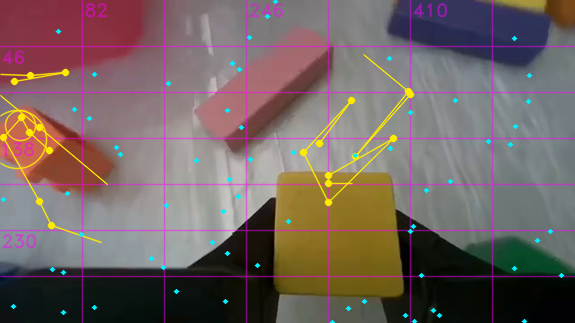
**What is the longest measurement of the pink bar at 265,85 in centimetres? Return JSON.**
{"estimate_cm": 7.5}

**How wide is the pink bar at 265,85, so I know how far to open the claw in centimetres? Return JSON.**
{"estimate_cm": 3.0}

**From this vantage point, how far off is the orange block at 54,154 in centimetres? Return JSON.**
{"estimate_cm": 12.1}

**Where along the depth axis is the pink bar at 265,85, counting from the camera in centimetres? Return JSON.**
{"estimate_cm": 14.3}

